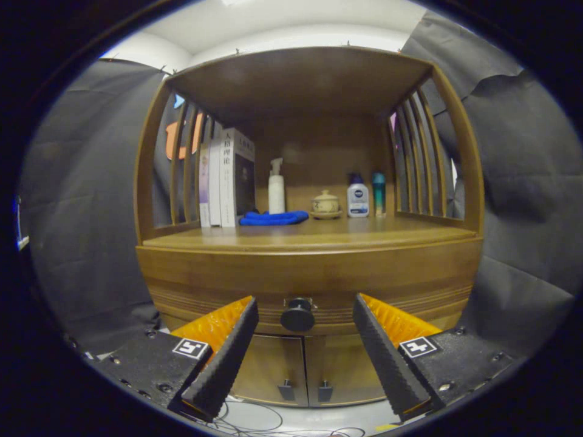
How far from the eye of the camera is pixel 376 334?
3.21 inches

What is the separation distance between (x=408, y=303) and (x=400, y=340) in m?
0.149

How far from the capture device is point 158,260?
0.220 m

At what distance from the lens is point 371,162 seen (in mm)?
521

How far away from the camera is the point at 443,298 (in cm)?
17.8

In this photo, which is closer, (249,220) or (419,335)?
(419,335)

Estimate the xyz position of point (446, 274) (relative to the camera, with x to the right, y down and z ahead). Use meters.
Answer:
(0.189, 0.079, 0.176)

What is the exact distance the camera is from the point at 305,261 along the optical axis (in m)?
0.195

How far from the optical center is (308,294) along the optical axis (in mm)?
198

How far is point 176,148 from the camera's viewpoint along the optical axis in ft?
1.131

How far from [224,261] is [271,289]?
0.063 m

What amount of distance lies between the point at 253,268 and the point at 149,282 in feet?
0.627

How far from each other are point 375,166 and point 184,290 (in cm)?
57.3

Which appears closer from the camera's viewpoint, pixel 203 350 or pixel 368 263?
pixel 203 350

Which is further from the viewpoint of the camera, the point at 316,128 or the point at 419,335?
the point at 316,128

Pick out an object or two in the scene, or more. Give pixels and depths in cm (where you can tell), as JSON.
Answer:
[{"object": "countertop stand upright books", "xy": [227, 179]}, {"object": "small lidded pot", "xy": [326, 204], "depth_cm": 47.8}, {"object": "blue cloth", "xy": [274, 218], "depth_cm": 43.7}, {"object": "white pump bottle", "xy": [276, 187]}, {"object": "round dark knob", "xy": [297, 315]}]

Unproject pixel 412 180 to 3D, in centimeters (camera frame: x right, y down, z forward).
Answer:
(31.1, -11.6, 42.8)

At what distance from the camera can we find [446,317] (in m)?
0.178
